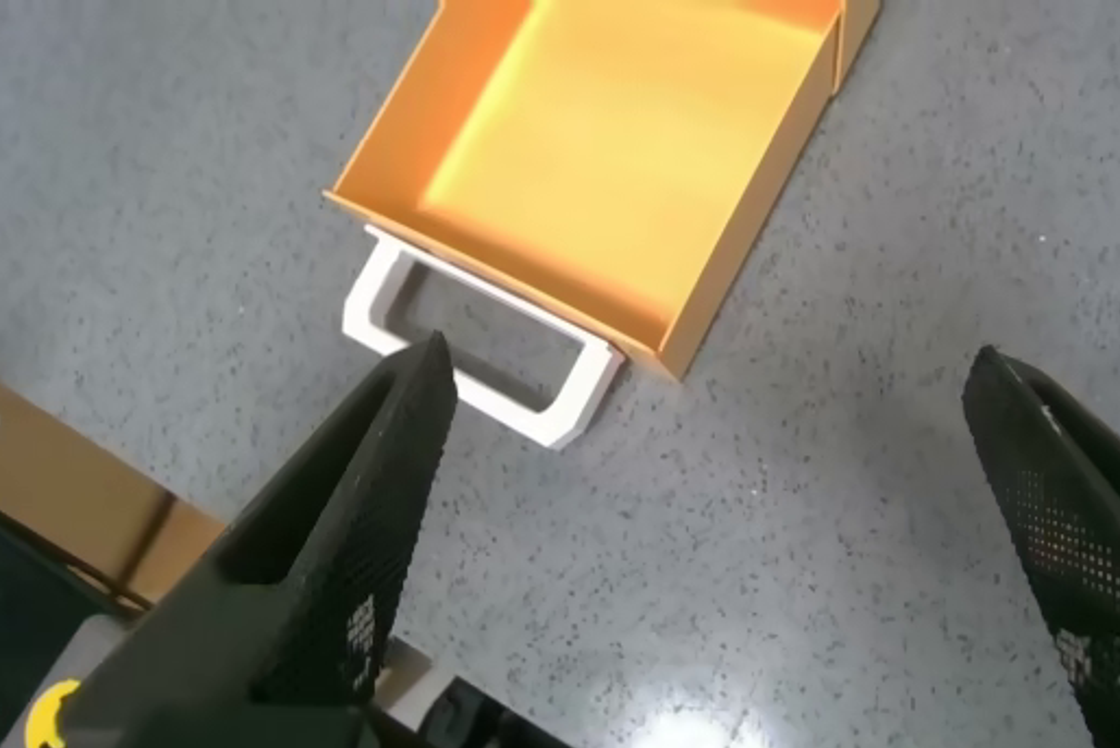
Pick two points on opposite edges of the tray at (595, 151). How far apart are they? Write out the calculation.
Actual span: about 20.0 cm
Edge pixels: (409, 58), (751, 246)
Span in pixels = sqrt((751 - 409)^2 + (246 - 58)^2) = 390 px
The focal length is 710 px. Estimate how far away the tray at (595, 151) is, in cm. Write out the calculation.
Depth = focal length * actual span / span in pixels = 710 * 20.0 / 390 = 36.4 cm
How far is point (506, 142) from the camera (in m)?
0.411
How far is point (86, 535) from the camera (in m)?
0.452
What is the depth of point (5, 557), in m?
0.445
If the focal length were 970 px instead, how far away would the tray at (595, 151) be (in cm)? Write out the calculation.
Depth = focal length * actual span / span in pixels = 970 * 20.0 / 390 = 49.7 cm
